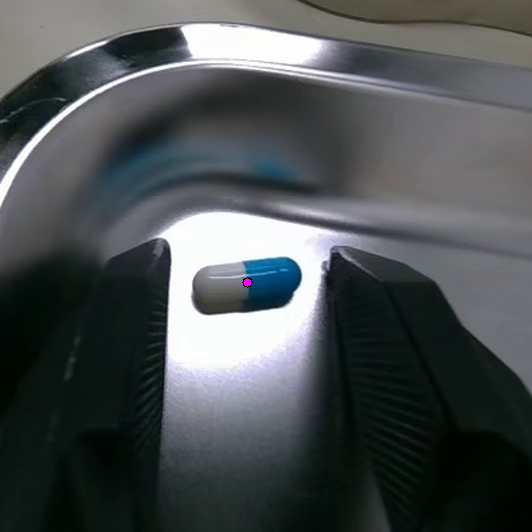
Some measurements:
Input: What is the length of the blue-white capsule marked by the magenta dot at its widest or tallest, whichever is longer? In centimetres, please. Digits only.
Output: 2
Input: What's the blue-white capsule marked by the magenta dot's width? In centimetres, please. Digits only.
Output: 1
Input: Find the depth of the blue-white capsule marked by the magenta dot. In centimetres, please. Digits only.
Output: 10
